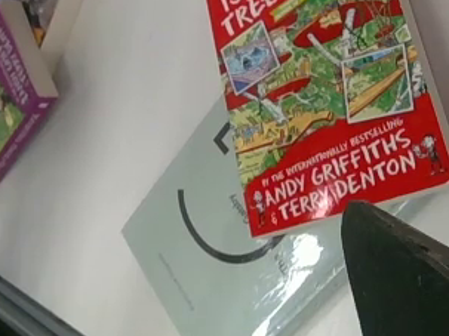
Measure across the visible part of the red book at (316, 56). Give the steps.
Physical size: about 13.0 cm
Opposite edges: (224, 85), (415, 26)
Size in pixels = sqrt((415 - 224)^2 + (85 - 26)^2) = 200 px
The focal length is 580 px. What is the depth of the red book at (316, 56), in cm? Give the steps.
Depth = focal length * physical size / size in pixels = 580 * 13.0 / 200 = 37.7 cm
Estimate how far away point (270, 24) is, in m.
0.383
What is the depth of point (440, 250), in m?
0.108
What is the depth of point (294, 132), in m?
0.359
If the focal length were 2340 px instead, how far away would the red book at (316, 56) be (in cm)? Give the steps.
Depth = focal length * physical size / size in pixels = 2340 * 13.0 / 200 = 152.1 cm
